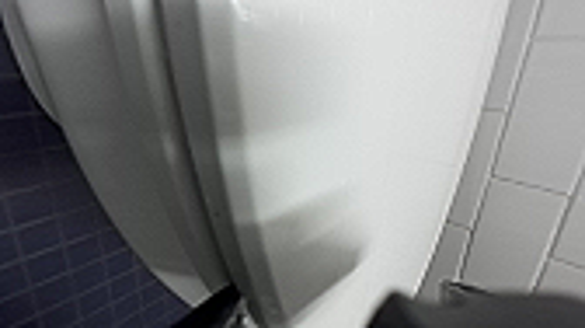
**Question:** Compute the depth of the point at x=531, y=169 in camera coordinates. Measure in millimeters.
**Answer:** 386 millimeters

**Question:** Compute the depth of the point at x=489, y=249 in camera coordinates. Measure in millimeters.
**Answer:** 431 millimeters

**Question:** Compute the depth of the point at x=534, y=172 in camera coordinates. Measure in millimeters.
**Answer:** 384 millimeters

**Question:** Compute the depth of the point at x=579, y=190 in camera coordinates. Measure in millimeters.
**Answer:** 359 millimeters

**Question:** Compute the depth of the point at x=60, y=151 in camera coordinates. Measure in millimeters.
**Answer:** 467 millimeters

**Question:** Compute the depth of the point at x=572, y=284 in camera coordinates. Measure in millimeters.
**Answer:** 380 millimeters

**Question:** If you measured straight from the point at x=572, y=284 to the point at x=60, y=151 with a ruler, what would you get? Measure in millimeters.
**Answer:** 716 millimeters

**Question:** Along the viewing direction, how far away is the point at x=67, y=235? Measure in millimeters.
**Answer:** 503 millimeters

